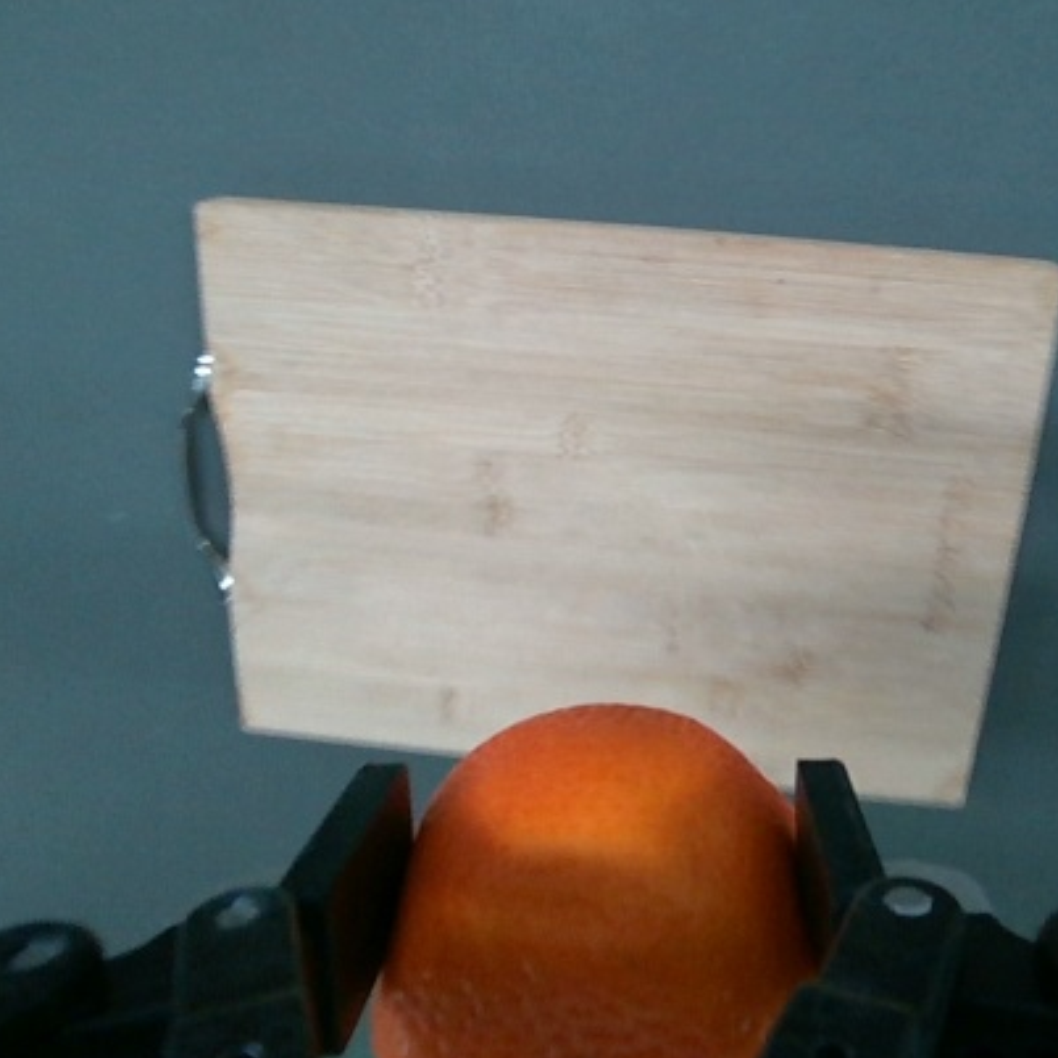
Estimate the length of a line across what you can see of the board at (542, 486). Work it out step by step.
True span: about 32.6 cm
Endpoints: (225, 454), (1016, 535)
Span in pixels = sqrt((1016 - 225)^2 + (535 - 454)^2) = 795 px
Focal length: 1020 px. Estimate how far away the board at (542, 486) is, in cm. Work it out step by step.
Depth = focal length * true span / span in pixels = 1020 * 32.6 / 795 = 41.8 cm
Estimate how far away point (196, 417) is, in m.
0.43
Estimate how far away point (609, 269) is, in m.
0.39
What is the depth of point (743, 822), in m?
0.15
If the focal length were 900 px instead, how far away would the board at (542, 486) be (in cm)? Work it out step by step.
Depth = focal length * true span / span in pixels = 900 * 32.6 / 795 = 36.9 cm
